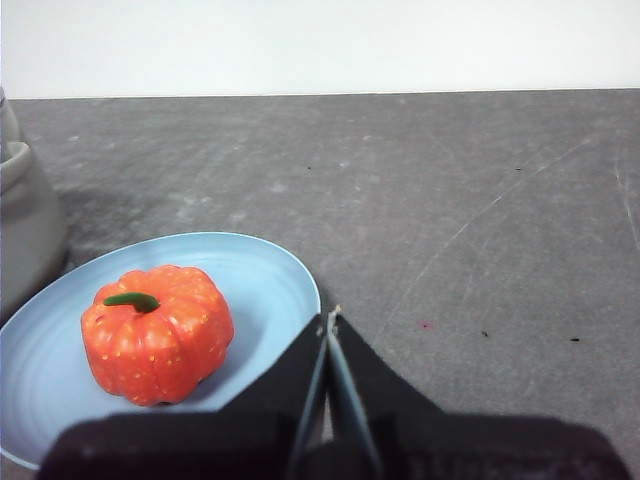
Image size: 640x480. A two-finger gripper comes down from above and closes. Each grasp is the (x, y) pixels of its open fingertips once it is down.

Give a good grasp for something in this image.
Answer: [[73, 360], [234, 296]]

